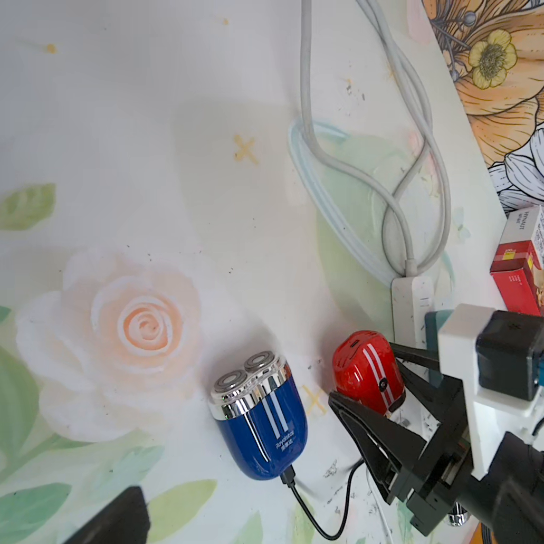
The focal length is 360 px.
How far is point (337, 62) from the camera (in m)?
0.322
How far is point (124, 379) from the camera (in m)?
0.197
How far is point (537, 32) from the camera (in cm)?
42.0
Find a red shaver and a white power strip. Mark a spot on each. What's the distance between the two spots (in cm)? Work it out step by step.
Red shaver: pixel (366, 367), depth ≈ 26.8 cm
White power strip: pixel (410, 306), depth ≈ 34.6 cm
Gap in the image plane ≈ 6.7 cm
Depth gap = 34.6 − 26.8 = 7.8 cm
Total distance = √(gap in the image plane² + depth gap²) = √(6.7² + 7.8²) = 10.3 cm
